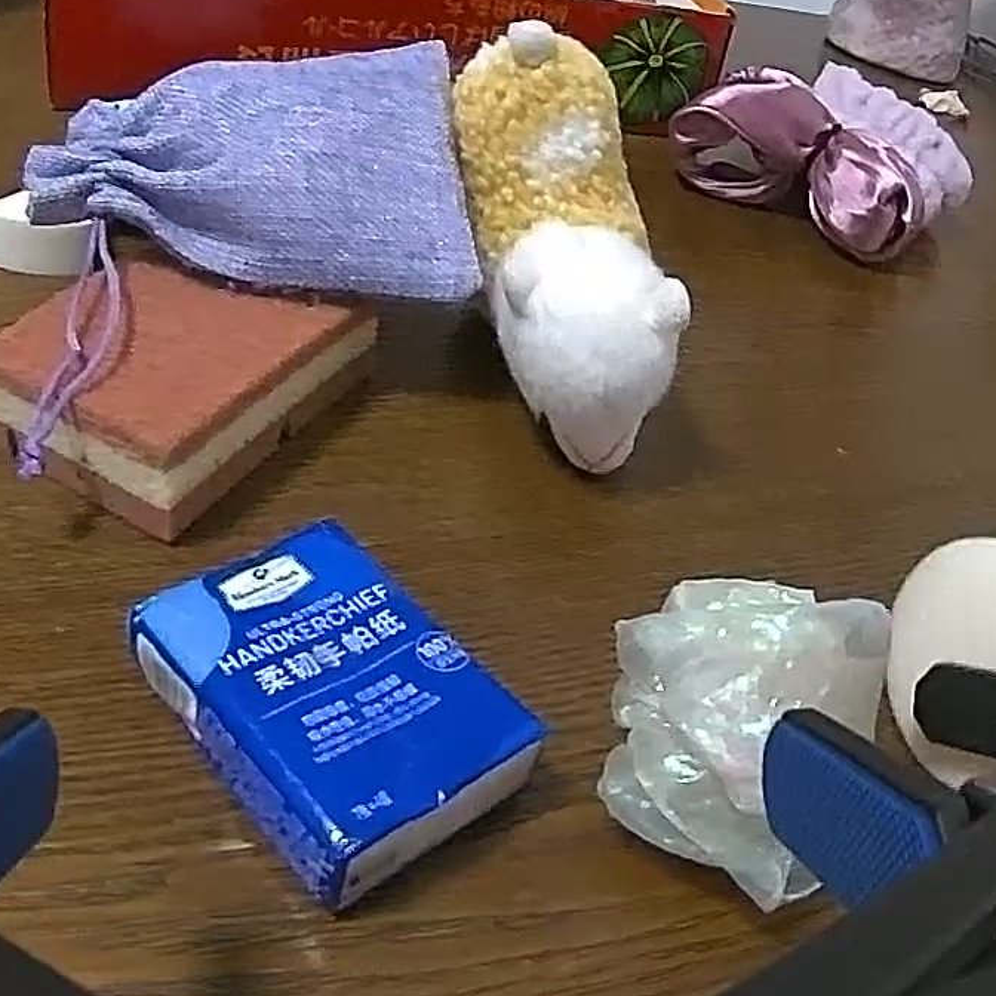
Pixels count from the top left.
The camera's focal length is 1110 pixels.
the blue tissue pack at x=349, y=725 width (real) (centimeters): 5.4
